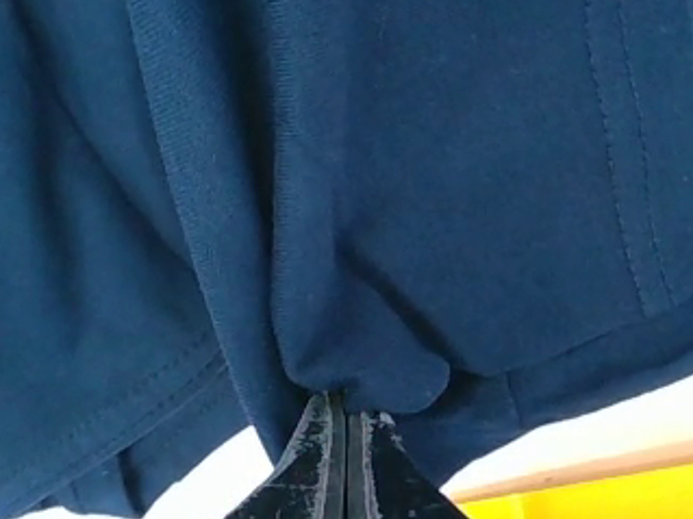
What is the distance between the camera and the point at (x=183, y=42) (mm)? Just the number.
146
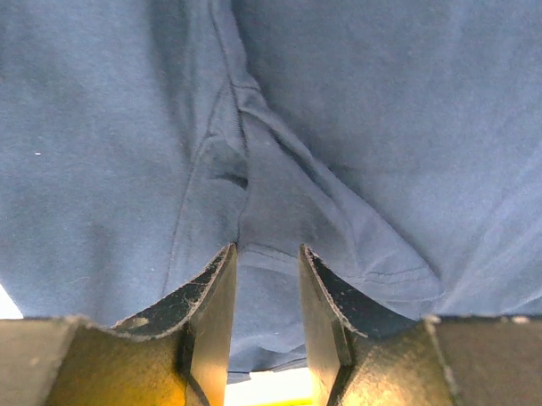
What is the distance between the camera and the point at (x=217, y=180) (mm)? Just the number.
144
